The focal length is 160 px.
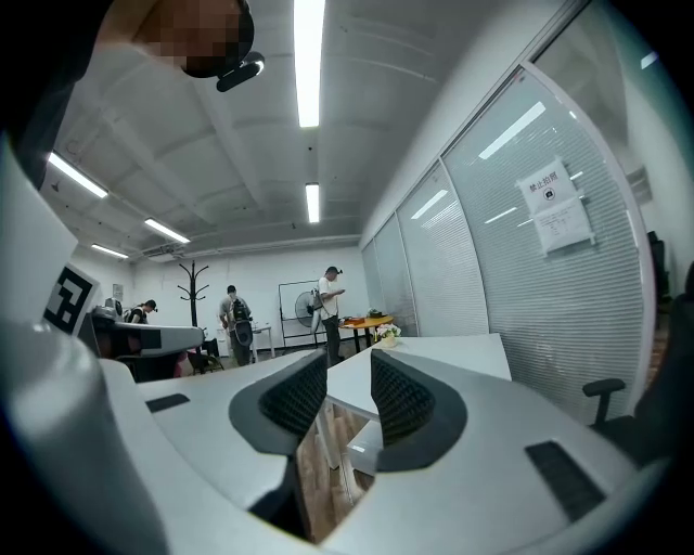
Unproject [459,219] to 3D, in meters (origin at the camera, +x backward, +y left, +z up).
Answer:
(-1.279, -1.001, 0.484)

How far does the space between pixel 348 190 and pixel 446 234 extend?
2909 mm

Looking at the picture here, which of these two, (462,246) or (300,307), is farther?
(300,307)

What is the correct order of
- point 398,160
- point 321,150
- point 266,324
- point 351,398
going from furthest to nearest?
point 266,324 > point 321,150 > point 398,160 > point 351,398

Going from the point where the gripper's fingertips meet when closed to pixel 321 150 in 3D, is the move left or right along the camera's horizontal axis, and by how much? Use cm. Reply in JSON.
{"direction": "left", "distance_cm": 44.5}

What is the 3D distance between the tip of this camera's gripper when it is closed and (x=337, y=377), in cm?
99.1

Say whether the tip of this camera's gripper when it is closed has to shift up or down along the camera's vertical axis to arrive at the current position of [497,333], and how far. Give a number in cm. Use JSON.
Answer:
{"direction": "down", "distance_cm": 41.2}

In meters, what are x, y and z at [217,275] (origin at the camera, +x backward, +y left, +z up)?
(-4.228, 3.943, -0.080)

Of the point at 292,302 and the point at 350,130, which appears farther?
the point at 292,302

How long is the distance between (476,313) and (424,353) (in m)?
0.65

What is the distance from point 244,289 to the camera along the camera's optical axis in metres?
4.26

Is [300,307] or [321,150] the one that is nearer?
[321,150]

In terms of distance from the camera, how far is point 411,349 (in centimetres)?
114.7

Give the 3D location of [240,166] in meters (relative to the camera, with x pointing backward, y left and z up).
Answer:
(-2.406, 1.985, 1.975)

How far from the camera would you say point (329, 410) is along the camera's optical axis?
4.912 ft

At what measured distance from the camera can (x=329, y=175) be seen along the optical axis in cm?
315.1

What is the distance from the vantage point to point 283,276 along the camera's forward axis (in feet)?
14.66

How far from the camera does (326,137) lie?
2.21 metres

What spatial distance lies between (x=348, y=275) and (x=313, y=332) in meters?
2.12

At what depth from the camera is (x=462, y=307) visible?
1362 mm

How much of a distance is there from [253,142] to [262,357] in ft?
15.03

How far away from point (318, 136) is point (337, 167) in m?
0.86

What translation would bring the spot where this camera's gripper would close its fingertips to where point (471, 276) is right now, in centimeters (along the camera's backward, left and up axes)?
(-113.0, -107.7, 2.1)

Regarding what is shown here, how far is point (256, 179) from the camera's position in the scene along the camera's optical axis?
3.00 meters

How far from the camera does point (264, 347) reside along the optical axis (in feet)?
13.25

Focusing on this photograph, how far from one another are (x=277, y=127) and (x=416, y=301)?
132.98 inches

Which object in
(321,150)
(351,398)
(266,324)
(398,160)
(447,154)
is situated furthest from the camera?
(266,324)
